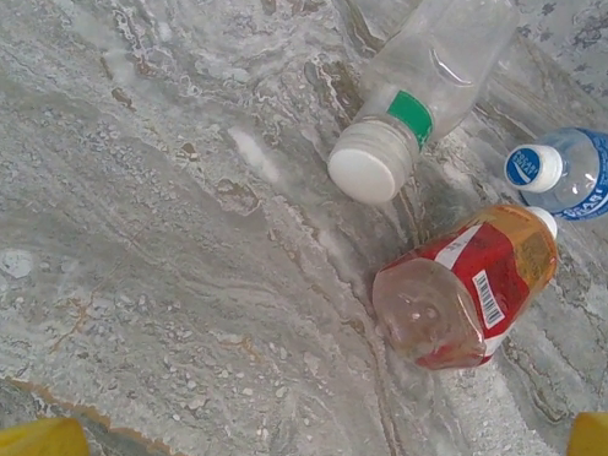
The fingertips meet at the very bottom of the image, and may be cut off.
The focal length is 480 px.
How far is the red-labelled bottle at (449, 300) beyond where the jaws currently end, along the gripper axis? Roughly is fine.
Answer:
11cm
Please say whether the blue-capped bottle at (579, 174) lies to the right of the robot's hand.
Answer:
yes
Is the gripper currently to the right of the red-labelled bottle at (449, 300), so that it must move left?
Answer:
no
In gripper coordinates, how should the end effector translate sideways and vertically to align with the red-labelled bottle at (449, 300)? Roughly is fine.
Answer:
right by 5cm / down by 3cm
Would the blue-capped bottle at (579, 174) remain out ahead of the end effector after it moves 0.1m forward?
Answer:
yes
